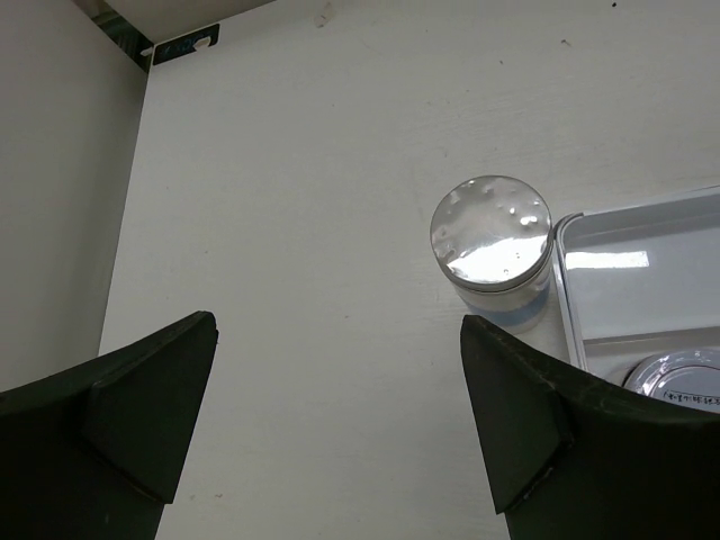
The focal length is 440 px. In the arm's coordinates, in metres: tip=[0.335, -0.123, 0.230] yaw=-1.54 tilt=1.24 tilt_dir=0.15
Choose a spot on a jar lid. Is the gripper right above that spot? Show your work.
Jar lid: at (680, 381)
Where the gripper would land: (440, 382)
Gap right in the picture ≈ 0.150 m
Gap up in the picture ≈ -0.009 m
Picture right, in the arm's axes = (cos(yaw), sin(yaw)) = (cos(-1.54), sin(-1.54)) = (0.031, -1.000)
Picture up, in the arm's axes = (-sin(yaw), cos(yaw)) = (1.000, 0.031)
Move = gap right × picture right + gap up × picture up = 0.150 × (0.031, -1.000) + (-0.009) × (1.000, 0.031) = (-0.004, -0.150) m
Target = tip + move = (0.335, -0.123) + (-0.004, -0.150) = (0.331, -0.273) m
Distance to move = √((-0.004)² + (-0.150)²) = 0.150 m
Lined up (within 0.02 m)? 0.150 ≥ 0.02, so no
